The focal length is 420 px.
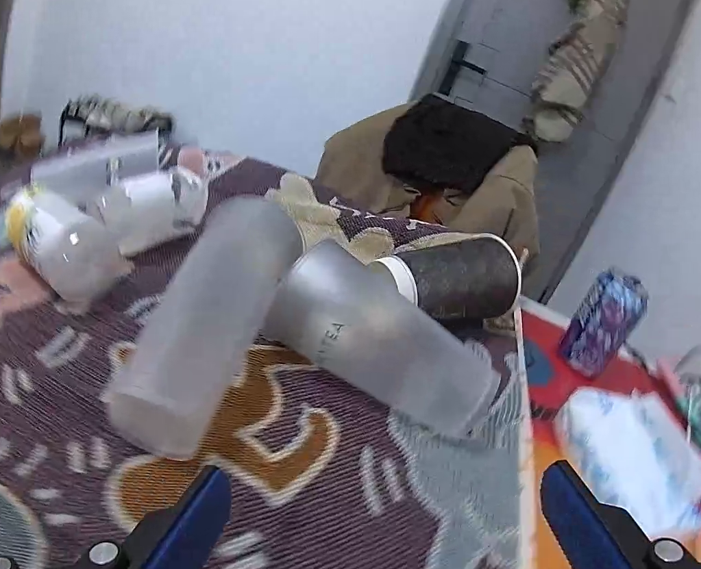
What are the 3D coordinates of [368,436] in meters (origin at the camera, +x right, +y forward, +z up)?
(0.011, 0.260, -0.098)

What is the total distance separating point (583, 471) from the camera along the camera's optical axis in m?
0.253

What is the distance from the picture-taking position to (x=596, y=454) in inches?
9.70

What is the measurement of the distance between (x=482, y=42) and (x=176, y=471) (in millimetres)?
1690

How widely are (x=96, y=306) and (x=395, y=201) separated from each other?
0.788 meters

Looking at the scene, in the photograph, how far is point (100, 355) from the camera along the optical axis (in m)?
0.252

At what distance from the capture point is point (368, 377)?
0.925 feet

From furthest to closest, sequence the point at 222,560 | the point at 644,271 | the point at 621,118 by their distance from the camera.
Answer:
1. the point at 621,118
2. the point at 644,271
3. the point at 222,560

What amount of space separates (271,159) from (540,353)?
163.2cm

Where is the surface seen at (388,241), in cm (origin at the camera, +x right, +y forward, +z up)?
(4.2, 46.9, 4.9)

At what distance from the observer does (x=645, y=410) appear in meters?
0.249

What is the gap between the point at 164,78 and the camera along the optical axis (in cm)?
171.3

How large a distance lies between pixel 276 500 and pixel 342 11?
175.0 centimetres

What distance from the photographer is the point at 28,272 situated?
297 mm

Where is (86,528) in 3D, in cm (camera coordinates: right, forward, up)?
(-13.8, 15.5, -11.5)

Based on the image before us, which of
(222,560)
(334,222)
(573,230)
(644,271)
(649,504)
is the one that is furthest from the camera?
(573,230)

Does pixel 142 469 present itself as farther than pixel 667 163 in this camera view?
No

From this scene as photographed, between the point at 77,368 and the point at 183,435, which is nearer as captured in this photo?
the point at 183,435

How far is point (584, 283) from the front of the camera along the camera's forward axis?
149.2 centimetres

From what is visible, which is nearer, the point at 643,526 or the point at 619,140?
the point at 643,526

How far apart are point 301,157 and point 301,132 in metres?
0.115

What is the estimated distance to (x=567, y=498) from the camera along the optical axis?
0.084m

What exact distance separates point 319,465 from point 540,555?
0.519ft
